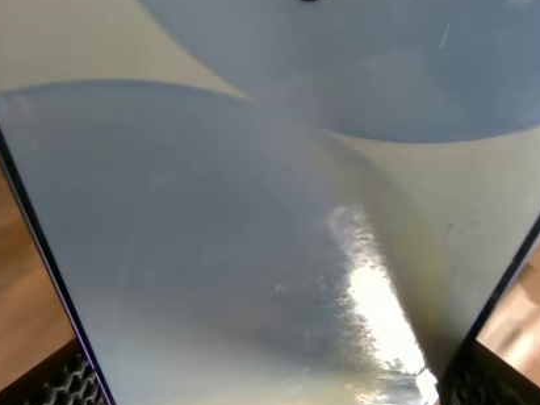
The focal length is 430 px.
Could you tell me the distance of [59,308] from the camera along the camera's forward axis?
0.208m

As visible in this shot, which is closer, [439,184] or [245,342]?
[439,184]

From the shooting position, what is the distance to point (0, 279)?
0.489ft

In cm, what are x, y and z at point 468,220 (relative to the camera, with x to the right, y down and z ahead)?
(3.0, 0.3, 6.5)

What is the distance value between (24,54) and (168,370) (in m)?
0.063

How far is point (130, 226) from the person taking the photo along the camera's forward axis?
0.065m

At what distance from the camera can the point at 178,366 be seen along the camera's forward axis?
0.277 ft

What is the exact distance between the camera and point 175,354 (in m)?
0.082

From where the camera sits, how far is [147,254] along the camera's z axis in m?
0.068

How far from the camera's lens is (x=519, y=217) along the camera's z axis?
64 mm

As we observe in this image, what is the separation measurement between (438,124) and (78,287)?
0.062m

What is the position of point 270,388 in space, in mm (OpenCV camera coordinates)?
(0, 40, 90)

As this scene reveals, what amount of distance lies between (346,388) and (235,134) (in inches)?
2.47

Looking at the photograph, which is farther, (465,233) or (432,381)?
(432,381)

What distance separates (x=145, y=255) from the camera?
6.8cm

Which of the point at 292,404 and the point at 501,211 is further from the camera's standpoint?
the point at 292,404

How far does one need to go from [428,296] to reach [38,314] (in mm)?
183

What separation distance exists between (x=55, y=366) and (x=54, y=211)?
3.1 cm

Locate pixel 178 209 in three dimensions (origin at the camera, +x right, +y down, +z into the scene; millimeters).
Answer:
(-14, 1, 63)

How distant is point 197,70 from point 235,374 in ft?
0.204

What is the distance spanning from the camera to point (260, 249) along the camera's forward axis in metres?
0.068
